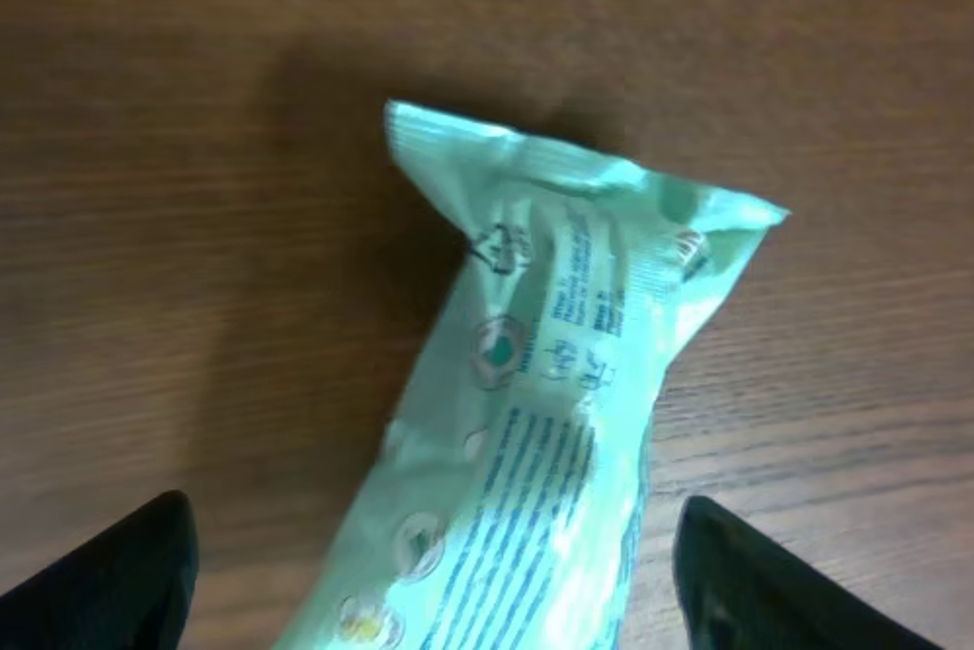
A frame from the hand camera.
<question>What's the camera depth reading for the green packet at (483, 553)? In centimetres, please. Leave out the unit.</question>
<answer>10.2</answer>
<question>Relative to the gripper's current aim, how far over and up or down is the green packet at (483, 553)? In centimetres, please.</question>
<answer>0.8 to the right; 0.9 down</answer>
